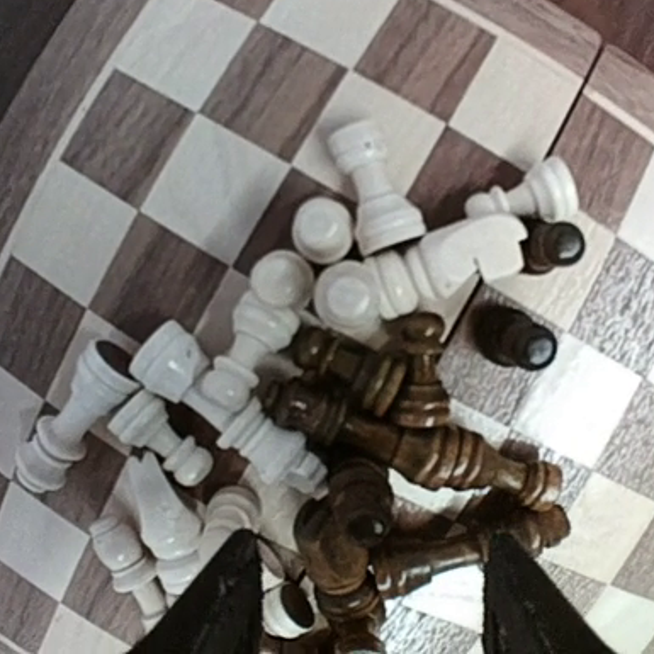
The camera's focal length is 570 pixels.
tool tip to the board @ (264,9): 0.138 m.
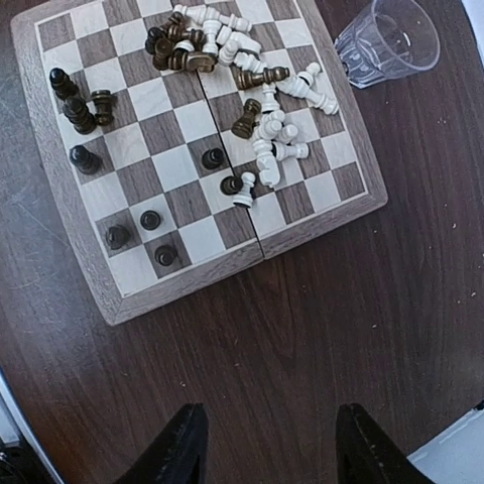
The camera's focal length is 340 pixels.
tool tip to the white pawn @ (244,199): 0.193 m.
